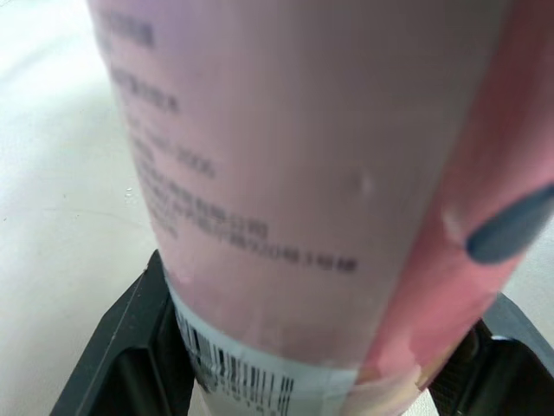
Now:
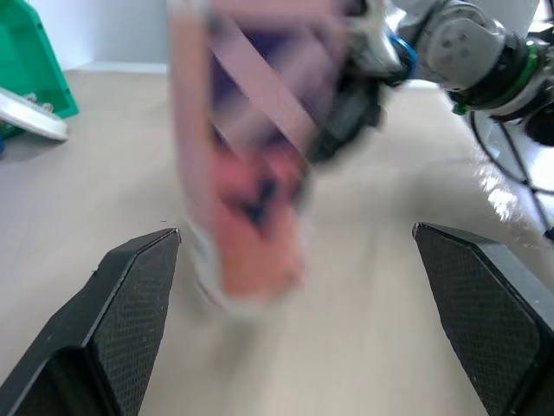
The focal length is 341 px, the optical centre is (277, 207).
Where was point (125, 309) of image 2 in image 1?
on the gripper
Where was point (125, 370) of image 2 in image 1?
on the gripper
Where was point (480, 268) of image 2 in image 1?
on the gripper
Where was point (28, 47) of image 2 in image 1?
out of view
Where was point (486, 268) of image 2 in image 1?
on the gripper
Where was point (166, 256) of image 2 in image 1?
on the gripper
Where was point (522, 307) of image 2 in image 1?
on the gripper
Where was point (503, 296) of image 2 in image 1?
on the gripper
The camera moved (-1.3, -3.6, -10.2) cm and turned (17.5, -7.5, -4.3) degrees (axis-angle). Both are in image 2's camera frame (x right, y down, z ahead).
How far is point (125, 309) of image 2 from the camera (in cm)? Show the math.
Same point in image 1: it moves with the camera, so can't triangulate
Estimated depth ≈ 6.7 cm
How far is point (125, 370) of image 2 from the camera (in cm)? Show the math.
Same point in image 1: it moves with the camera, so can't triangulate
Estimated depth ≈ 6.6 cm
